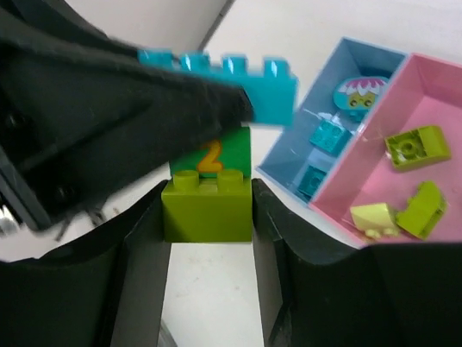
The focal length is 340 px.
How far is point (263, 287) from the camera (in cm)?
9.9
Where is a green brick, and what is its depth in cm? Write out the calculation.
Pixel: (204, 209)
Edge pixels: (206, 178), (208, 241)
Apparent span = √((208 - 206)² + (241 - 178)²) = 63 px
Actual span ≈ 2.3 cm
Distance = focal length × actual span / apparent span = 340 × 2.3 / 63 = 12.4 cm
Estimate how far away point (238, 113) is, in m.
0.12
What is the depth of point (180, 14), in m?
0.66
